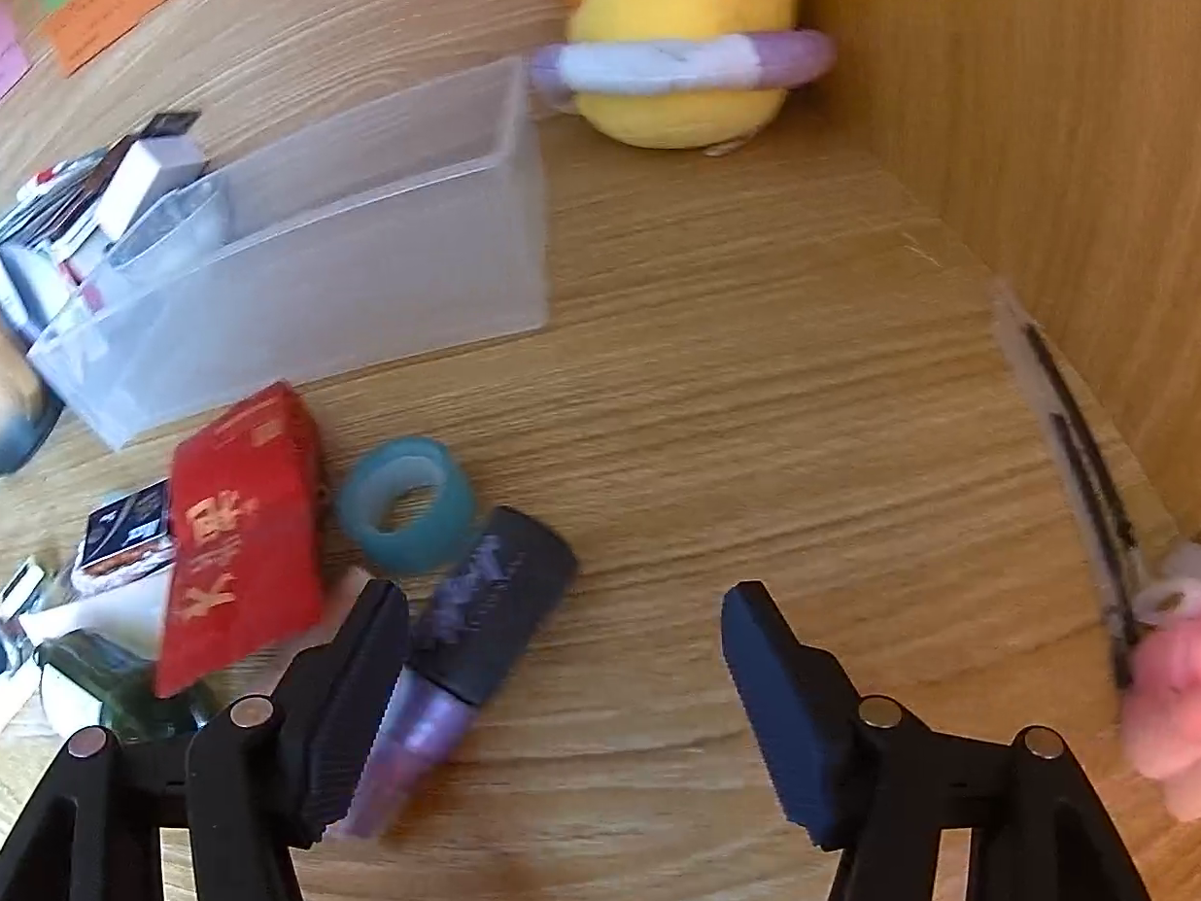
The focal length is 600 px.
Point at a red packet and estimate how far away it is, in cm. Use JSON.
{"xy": [245, 481], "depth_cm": 17.6}
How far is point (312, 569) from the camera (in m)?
0.14
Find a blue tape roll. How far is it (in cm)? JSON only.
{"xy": [434, 538], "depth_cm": 16.1}
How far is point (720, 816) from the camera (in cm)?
10.5
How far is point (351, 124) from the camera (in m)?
0.29
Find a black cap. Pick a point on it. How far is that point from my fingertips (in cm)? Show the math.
Where the fingertips would meet: at (566, 610), depth ~ 12.9 cm
Black cap: at (483, 613), depth ~ 12.0 cm
Forward = object depth - fingertip depth = 12.0 - 12.9 = -0.9 cm
Right of the fingertips ~ -1.7 cm
Down from the fingertips ~ -0.2 cm
Distance = sqrt(forward**2 + right**2 + down**2) = sqrt((-0.9)**2 + (-1.7)**2 + (-0.2)**2) = 1.9 cm
